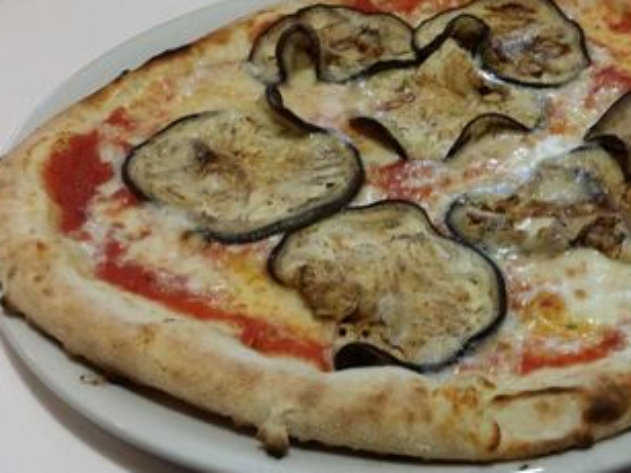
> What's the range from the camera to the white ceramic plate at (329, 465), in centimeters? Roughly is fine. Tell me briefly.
Depth: 51 cm.
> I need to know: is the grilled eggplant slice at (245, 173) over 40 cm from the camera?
yes
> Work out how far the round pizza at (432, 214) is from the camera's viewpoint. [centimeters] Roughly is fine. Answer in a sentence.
I'd estimate 61 cm.
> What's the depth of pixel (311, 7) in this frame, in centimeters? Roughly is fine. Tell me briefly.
About 70 cm from the camera.
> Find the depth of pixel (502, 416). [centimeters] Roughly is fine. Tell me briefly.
52 cm.
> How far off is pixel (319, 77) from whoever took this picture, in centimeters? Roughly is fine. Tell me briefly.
Maybe 68 cm.
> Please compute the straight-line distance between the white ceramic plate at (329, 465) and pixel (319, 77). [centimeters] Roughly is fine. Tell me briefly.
Just about 21 cm.
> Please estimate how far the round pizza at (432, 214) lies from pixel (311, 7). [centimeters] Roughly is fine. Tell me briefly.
Looks like 13 cm.
